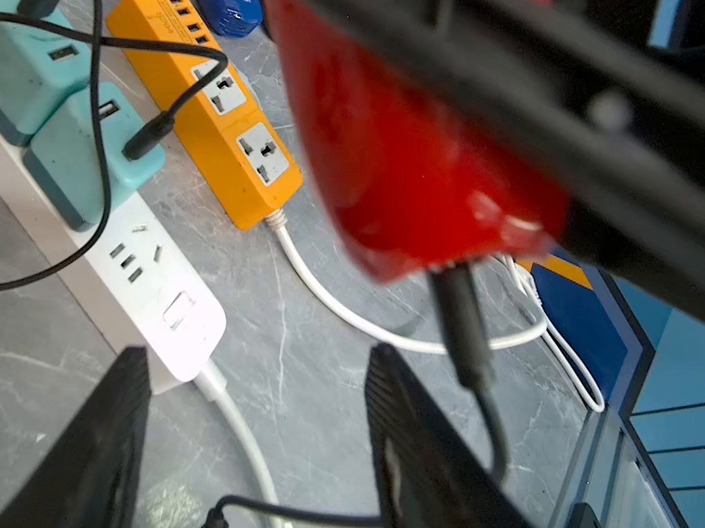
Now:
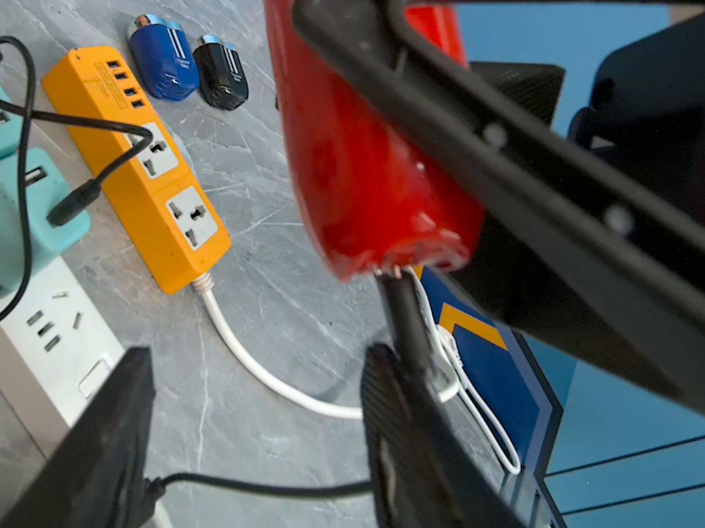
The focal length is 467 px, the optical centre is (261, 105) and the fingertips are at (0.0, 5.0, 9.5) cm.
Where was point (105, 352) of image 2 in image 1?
[186, 285]
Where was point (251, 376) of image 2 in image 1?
[327, 310]
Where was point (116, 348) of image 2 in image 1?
[196, 281]
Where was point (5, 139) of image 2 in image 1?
[76, 72]
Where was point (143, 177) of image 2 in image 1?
[212, 113]
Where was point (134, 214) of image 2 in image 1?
[205, 151]
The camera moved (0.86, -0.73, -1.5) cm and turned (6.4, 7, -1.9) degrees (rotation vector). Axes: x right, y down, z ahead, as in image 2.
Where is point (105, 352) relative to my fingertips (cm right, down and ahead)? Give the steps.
In image 1: (186, 285)
Lens distortion: small
With the camera's turn undone = (186, 285) rotated by (-6.4, -7, 1.9) degrees = (113, 351)
Parallax in x = 113 - 105 = 8 px, too small to triangulate
Depth by eye: about 21.9 cm
Right of the camera: about -7.3 cm
Down from the camera: about 10.9 cm
Offset = (right, down, depth) - fingertips = (-7.3, 10.9, 21.9) - (0.0, 5.0, 9.5) = (-7.3, 5.9, 12.4) cm
Between the fingers? no
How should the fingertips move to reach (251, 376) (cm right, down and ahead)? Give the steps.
In image 1: (327, 310)
Lens distortion: small
With the camera's turn undone = (327, 310) rotated by (-6.4, -7, 1.9) degrees = (264, 375)
Parallax in x = 264 - 251 = 13 px
Pixels from centre = 264 - 261 = 3 px
Depth = (focal length * move right - pixels from centre * move ahead) / parallax = (467 * 0.86 - 3 * (-1.5)) / 13 = (401.62 - (-4.5)) / 13 = 406.12 / 13 = 31.2 cm
Right of the camera: about -0.7 cm
Down from the camera: about 17.0 cm
Offset = (right, down, depth) - fingertips = (-0.7, 17.0, 31.2) - (0.0, 5.0, 9.5) = (-0.7, 12.0, 21.7) cm
Between the fingers? no
